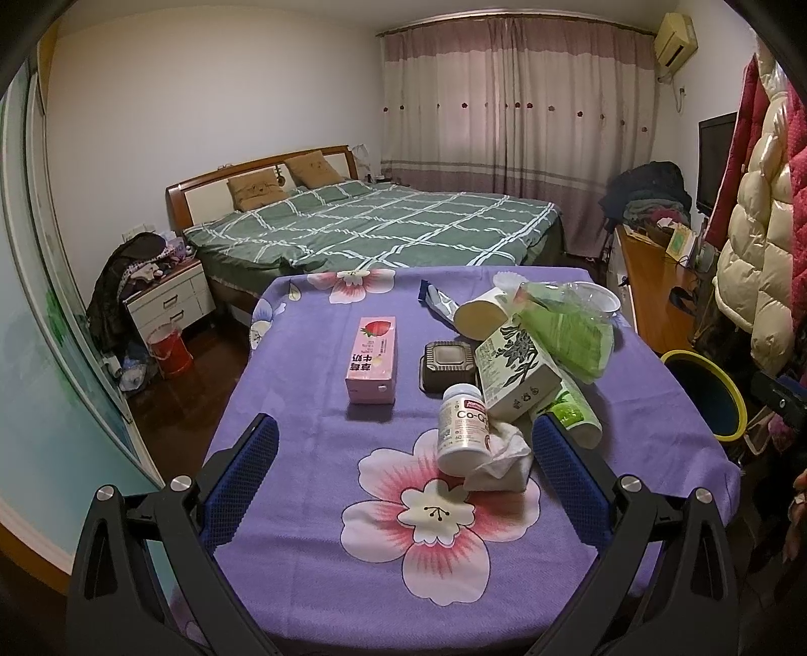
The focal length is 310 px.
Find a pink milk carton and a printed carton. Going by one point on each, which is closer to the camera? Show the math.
Pink milk carton: at (372, 360), depth ≈ 35.0 cm
Printed carton: at (517, 374), depth ≈ 27.6 cm
Compare the depths: 27.6 < 35.0
Answer: printed carton
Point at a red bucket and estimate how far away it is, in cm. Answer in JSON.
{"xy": [169, 348], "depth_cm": 141.7}
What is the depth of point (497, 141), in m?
2.594
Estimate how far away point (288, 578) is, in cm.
18.0
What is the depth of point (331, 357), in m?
0.420
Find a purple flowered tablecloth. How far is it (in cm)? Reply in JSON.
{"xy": [313, 404], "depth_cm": 34.6}
